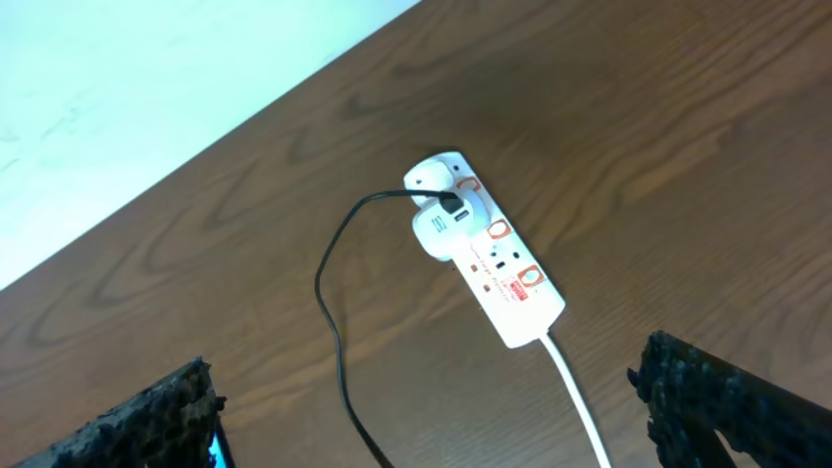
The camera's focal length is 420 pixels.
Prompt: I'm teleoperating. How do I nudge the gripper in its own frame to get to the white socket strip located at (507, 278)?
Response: 8.7 centimeters to the right; 13.0 centimeters down; 26.6 centimeters forward

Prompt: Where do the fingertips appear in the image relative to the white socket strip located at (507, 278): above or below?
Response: Below

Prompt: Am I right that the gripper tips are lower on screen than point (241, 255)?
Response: Yes

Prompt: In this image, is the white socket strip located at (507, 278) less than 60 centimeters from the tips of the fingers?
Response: Yes

